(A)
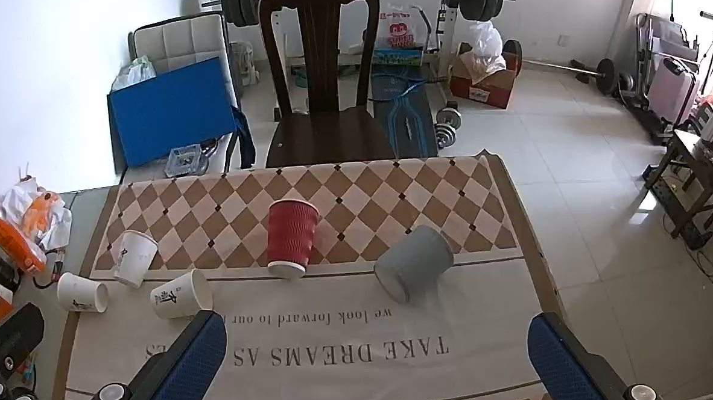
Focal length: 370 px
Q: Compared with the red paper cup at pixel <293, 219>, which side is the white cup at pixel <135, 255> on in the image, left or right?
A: left
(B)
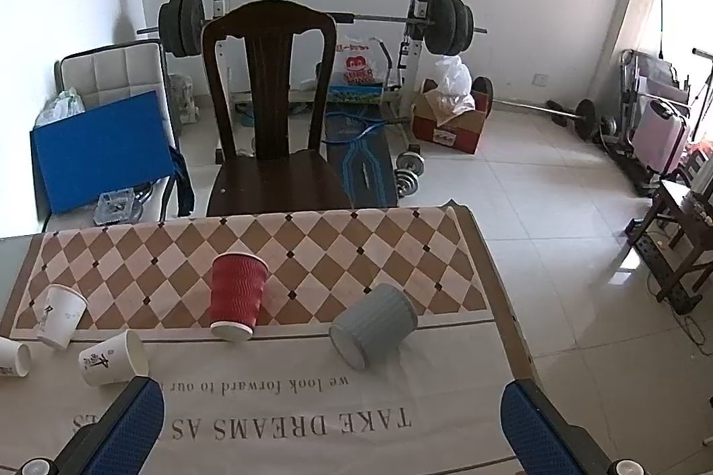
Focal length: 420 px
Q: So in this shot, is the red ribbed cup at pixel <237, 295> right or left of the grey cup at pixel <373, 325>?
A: left
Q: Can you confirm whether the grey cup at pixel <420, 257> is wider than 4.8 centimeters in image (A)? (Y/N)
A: Y
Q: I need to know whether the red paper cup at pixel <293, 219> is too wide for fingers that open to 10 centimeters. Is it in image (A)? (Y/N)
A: N
